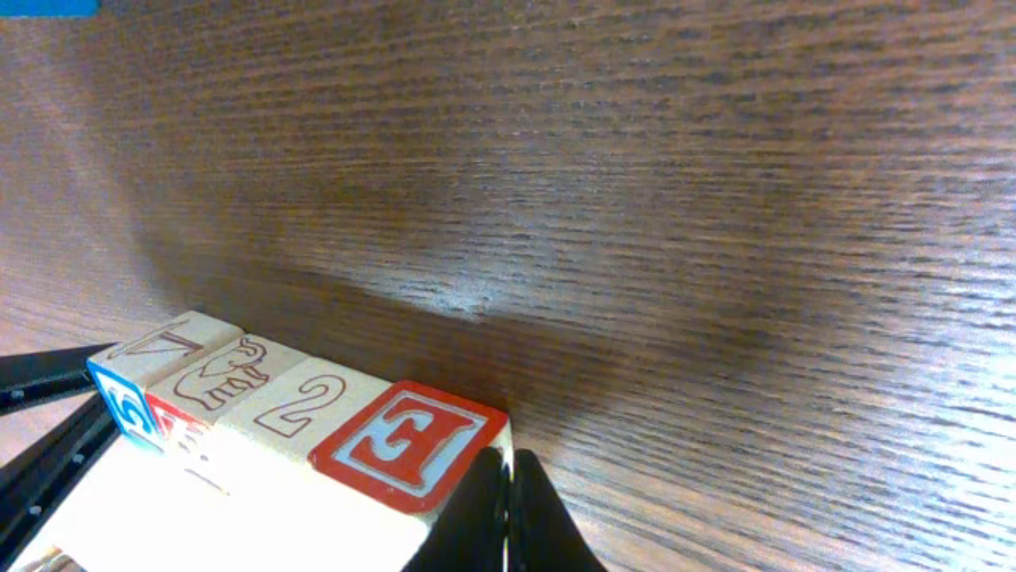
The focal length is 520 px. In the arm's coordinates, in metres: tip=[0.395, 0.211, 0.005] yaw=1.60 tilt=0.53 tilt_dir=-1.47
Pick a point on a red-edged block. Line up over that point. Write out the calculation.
Red-edged block: pixel (400, 452)
Spot straight below the gripper: (534, 432)
Gap right in the picture ≈ -0.019 m
Gap up in the picture ≈ 0.001 m
Picture right, in the arm's axes = (cos(yaw), sin(yaw)) = (cos(1.60), sin(1.60)) = (-0.029, 1.000)
Picture up, in the arm's axes = (-sin(yaw), cos(yaw)) = (-1.000, -0.029)
Move = gap right × picture right + gap up × picture up = -0.019 × (-0.029, 1.000) + 0.001 × (-1.000, -0.029) = (0.000, -0.019) m
Target = tip + move = (0.395, 0.211) + (0.000, -0.019) = (0.395, 0.192) m
Length of the move = √(0.000² + (-0.019)²) = 0.019 m
Lined up before moving (within 0.02 m)? 0.019 < 0.02, so yes
